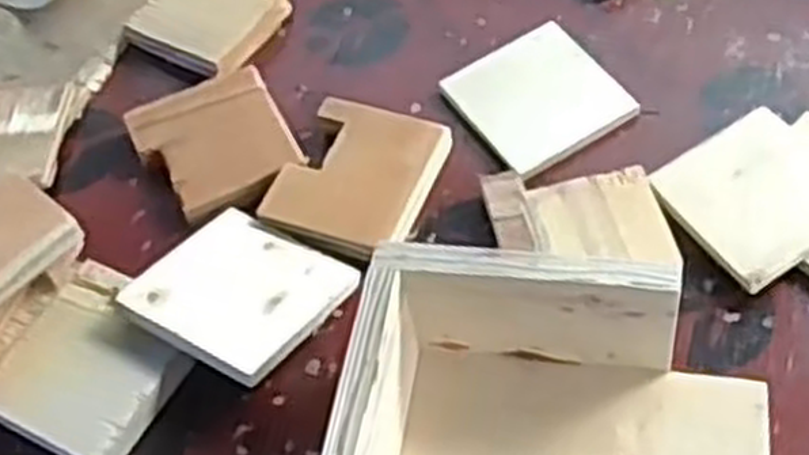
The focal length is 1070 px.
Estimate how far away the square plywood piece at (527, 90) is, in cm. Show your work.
Endpoints: (477, 134), (598, 63)
True span ≈ 8.7 cm
Span in the image = √((598 − 477)² + (134 − 63)²) = 140 px
Depth = focal length × true span ÷ span in the image = 1070 × 8.7 ÷ 140 = 66.5 cm
